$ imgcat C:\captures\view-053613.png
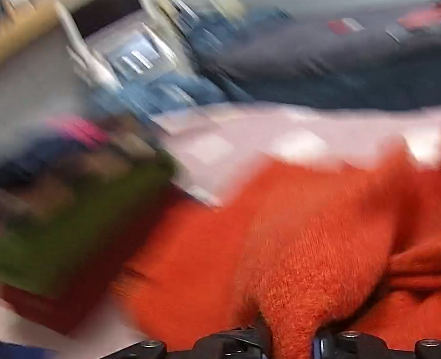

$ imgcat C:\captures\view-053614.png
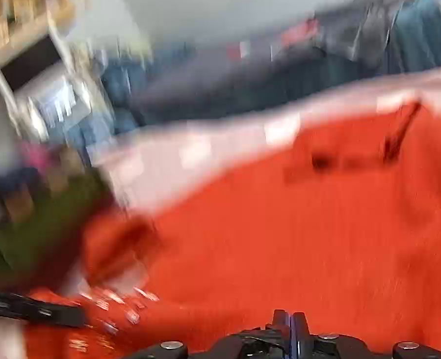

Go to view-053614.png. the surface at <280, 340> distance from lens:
94 mm
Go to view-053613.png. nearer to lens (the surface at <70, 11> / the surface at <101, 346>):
the surface at <101, 346>
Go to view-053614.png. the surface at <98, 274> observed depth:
446 mm
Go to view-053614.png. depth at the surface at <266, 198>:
426 mm
